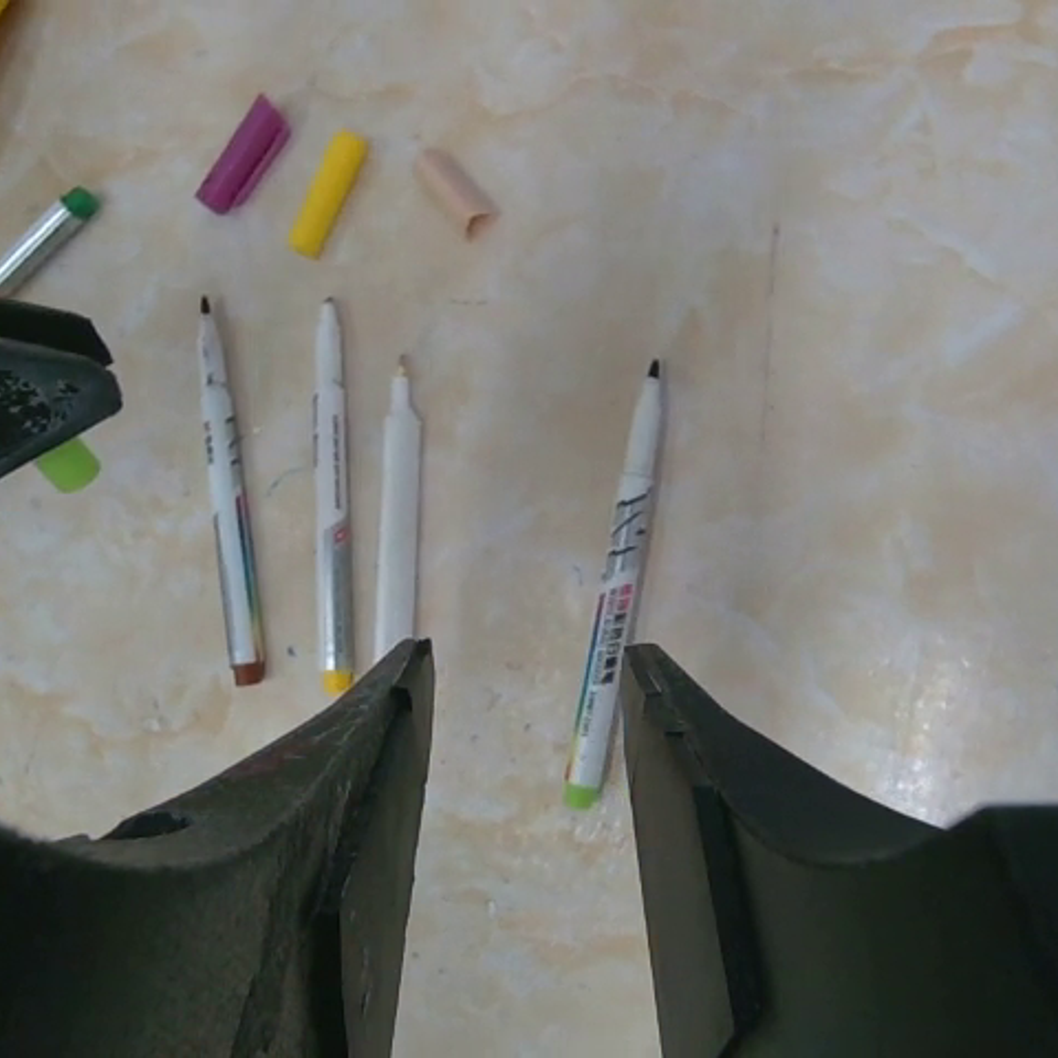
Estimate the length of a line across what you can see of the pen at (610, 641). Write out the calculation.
Actual size ≈ 13.5 cm
Edges: (579, 808), (661, 371)
Size in pixels = √((661 - 579)² + (808 - 371)²) = 445 px
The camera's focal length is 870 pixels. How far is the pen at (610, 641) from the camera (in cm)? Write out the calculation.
Depth = focal length × actual size / size in pixels = 870 × 13.5 / 445 = 26.4 cm
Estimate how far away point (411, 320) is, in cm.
28.4
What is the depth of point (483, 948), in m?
0.272
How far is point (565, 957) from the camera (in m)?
0.265
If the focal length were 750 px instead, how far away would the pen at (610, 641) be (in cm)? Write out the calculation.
Depth = focal length × actual size / size in pixels = 750 × 13.5 / 445 = 22.8 cm
